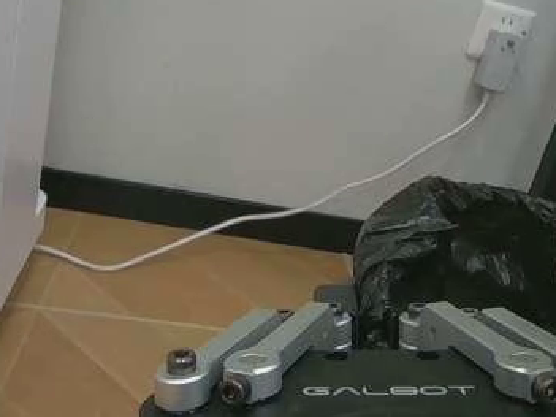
Q: How far from the camera would you say the surface at x=287, y=305 is?
[A] 62.0 inches [B] 33.3 inches [C] 9.6 inches [D] 17.9 inches
A: B
Q: How far from the camera would you say the surface at x=197, y=99 is?
[A] 11.5 inches [B] 60.3 inches [C] 19.9 inches [D] 34.7 inches
A: D
Q: How far from the camera would you say the surface at x=458, y=42 is?
[A] 115.1 inches [B] 34.0 inches [C] 211.7 inches [D] 62.6 inches
A: B
Q: How far from the camera would you say the surface at x=13, y=181 is?
[A] 36.9 inches [B] 22.5 inches
A: B
